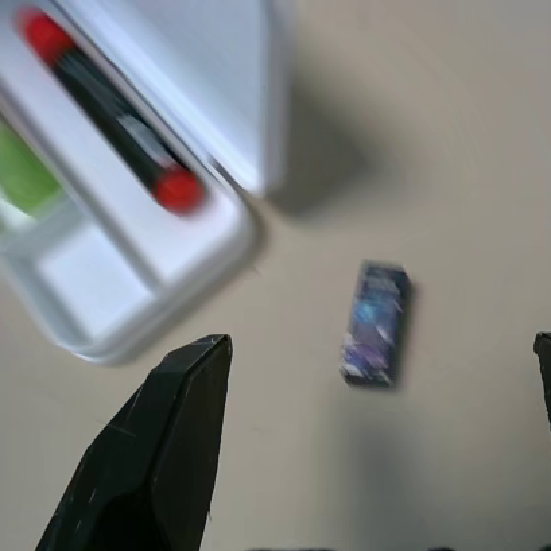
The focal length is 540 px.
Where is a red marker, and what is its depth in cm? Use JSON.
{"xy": [173, 185], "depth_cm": 20.0}
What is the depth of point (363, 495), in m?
0.181
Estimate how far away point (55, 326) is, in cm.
20.7
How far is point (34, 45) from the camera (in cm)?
23.1
